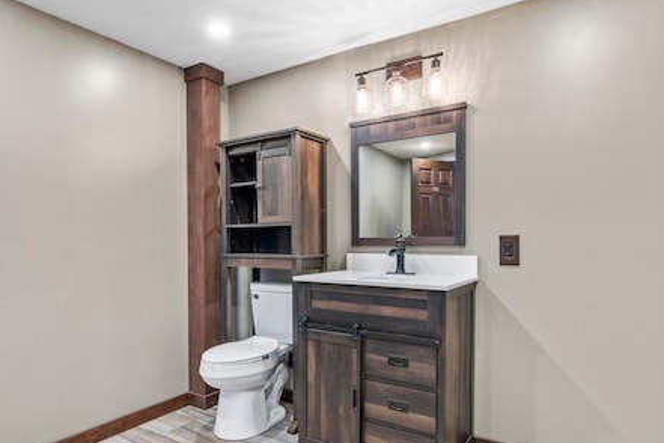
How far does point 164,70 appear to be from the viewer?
9.57 ft

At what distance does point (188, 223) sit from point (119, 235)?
1.73 feet

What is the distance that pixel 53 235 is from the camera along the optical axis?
7.32 feet

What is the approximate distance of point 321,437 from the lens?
7.17 feet

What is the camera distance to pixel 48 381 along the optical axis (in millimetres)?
2169

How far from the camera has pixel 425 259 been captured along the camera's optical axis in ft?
8.13

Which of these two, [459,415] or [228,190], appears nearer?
[459,415]

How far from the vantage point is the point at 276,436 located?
97.6 inches

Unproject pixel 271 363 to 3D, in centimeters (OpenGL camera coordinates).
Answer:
(-36, -85, -254)

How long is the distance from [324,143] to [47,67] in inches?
62.4

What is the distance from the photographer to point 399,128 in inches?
101

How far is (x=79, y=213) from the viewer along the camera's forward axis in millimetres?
2350

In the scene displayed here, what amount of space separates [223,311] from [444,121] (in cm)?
190

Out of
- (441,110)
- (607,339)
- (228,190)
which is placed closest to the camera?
(607,339)

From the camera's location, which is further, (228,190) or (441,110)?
(228,190)

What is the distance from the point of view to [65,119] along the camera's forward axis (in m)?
2.32

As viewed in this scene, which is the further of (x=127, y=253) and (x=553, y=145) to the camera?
(x=127, y=253)

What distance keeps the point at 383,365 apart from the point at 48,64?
2.30m

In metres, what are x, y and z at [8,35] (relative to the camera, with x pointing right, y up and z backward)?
(-1.59, 0.91, -2.11)

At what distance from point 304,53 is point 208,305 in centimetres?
177

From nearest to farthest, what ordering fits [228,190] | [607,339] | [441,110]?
[607,339], [441,110], [228,190]

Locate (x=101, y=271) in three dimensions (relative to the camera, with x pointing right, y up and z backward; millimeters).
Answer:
(-1340, -295, -2456)

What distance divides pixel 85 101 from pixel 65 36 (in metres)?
0.34
